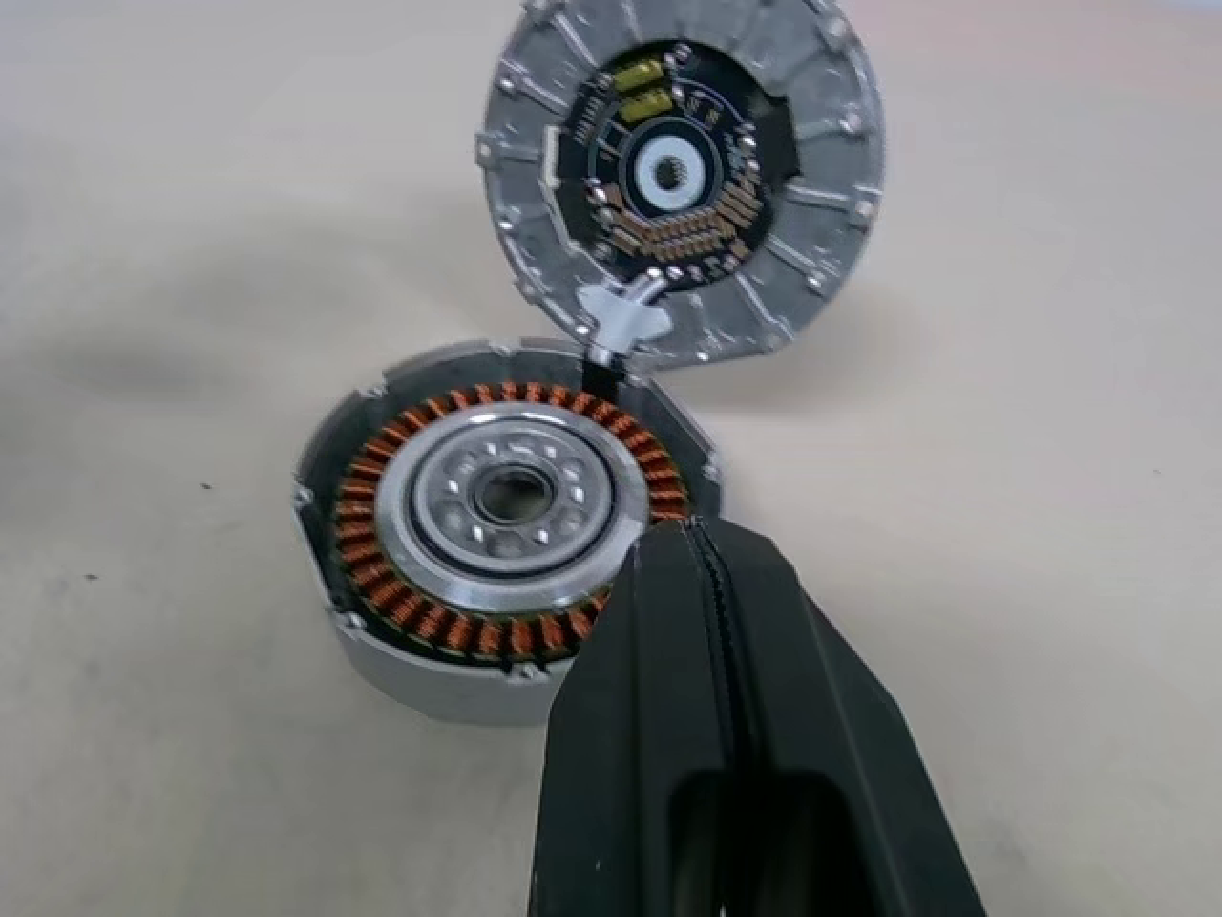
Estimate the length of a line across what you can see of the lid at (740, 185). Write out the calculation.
Physical span ~ 9.1 cm
Opposite edges: (485, 185), (881, 185)
Span in the image = 881 - 485 = 396 px
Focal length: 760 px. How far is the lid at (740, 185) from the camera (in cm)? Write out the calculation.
Distance = focal length * physical span / span in the image = 760 * 9.1 / 396 = 17.5 cm
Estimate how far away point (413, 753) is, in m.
0.15
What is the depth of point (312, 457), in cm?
16.6
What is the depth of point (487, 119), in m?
0.18
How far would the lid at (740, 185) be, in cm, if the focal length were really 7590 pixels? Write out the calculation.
Distance = focal length * physical span / span in the image = 7590 * 9.1 / 396 = 174.4 cm
